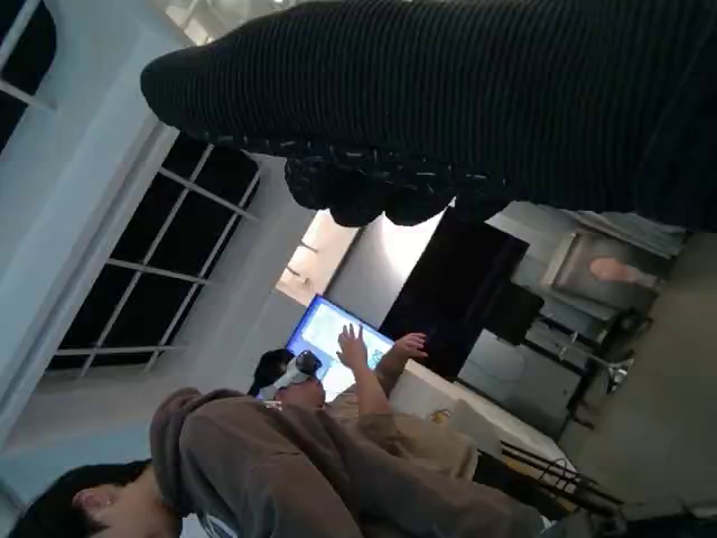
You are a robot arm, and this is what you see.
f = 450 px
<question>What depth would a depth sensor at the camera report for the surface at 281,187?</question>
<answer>It's about 155 cm away.</answer>
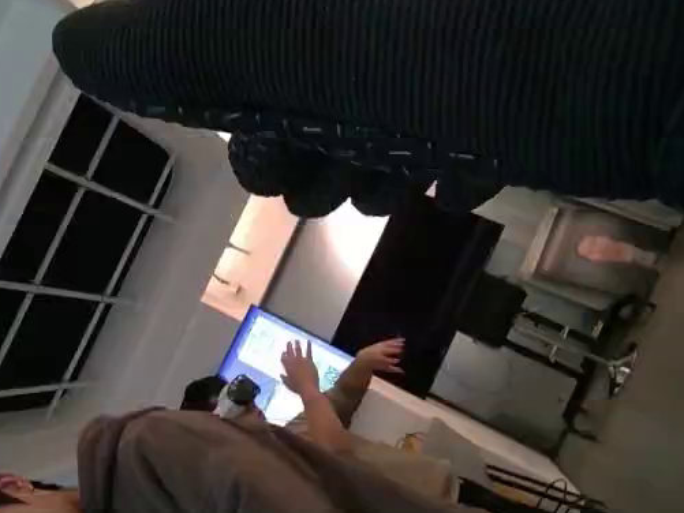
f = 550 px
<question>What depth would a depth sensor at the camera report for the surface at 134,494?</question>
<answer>It's about 63 cm away.</answer>
